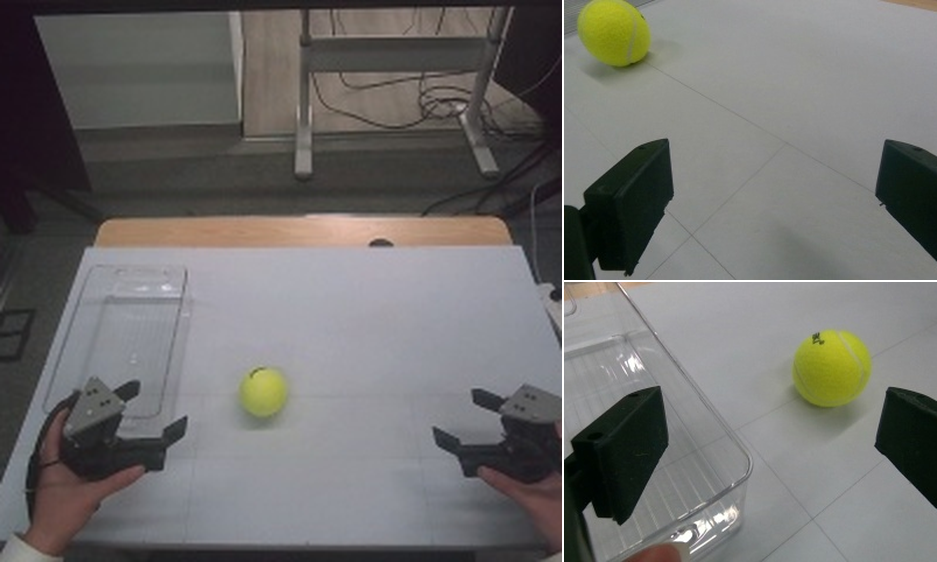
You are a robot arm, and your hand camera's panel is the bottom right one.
Is the breadth of the tennis ball at 831,367 smaller than 4 centimetres?
A) Yes
B) No
B

Quick one: depth of the tennis ball at 831,367?
A) 70 centimetres
B) 19 centimetres
C) 37 centimetres
D) 10 centimetres
B

